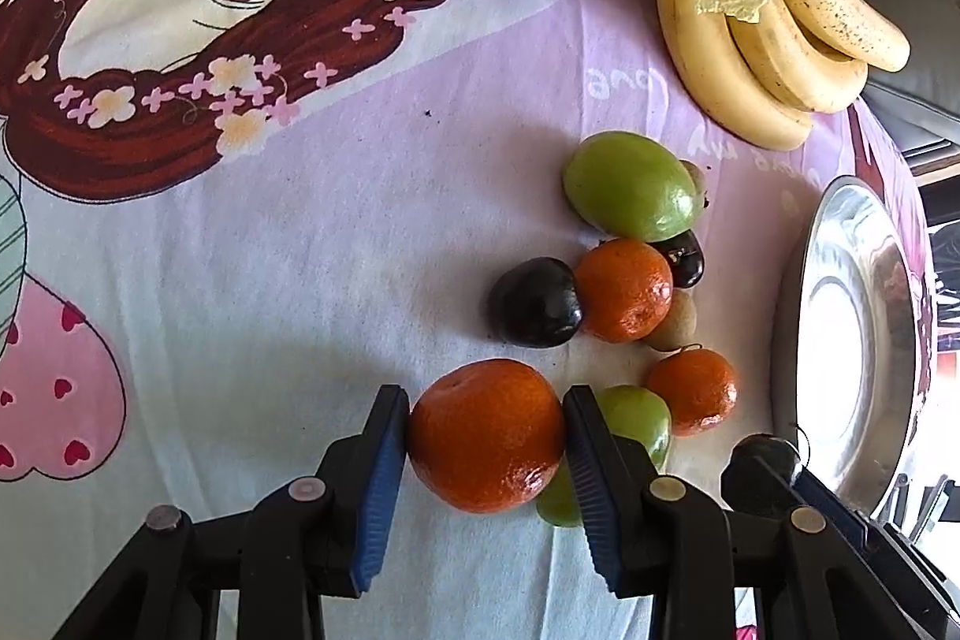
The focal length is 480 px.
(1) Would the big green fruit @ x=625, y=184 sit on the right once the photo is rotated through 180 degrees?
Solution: no
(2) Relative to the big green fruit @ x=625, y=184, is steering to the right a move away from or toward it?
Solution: toward
